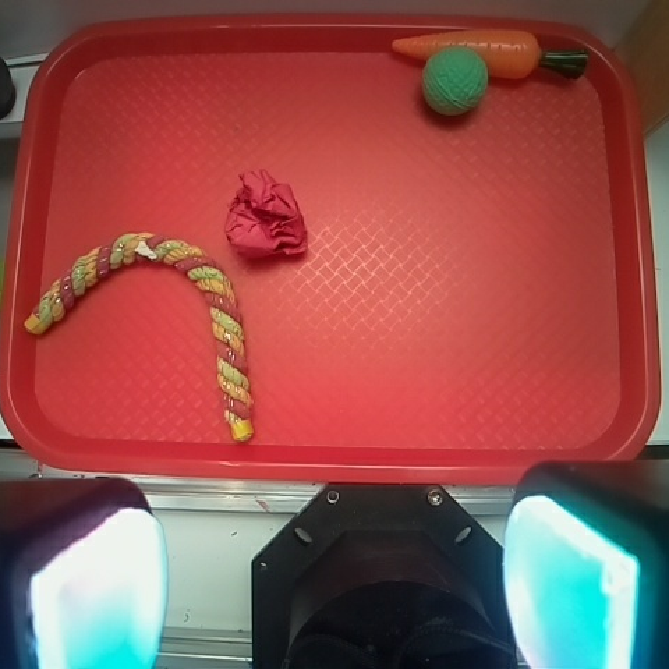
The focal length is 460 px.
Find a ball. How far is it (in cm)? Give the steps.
Position in the image: (455, 81)
Opposite edges: (455, 46), (455, 114)
Size in pixels = 114 − 46 = 68 px
Physical size ≈ 4.4 cm
Distance = focal length × physical size ÷ size in pixels = 460 × 4.4 ÷ 68 = 29.8 cm
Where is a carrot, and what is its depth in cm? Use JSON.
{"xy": [487, 53], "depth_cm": 29.0}
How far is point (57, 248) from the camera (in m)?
0.303
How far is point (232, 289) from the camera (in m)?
0.292
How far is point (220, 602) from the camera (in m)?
0.290
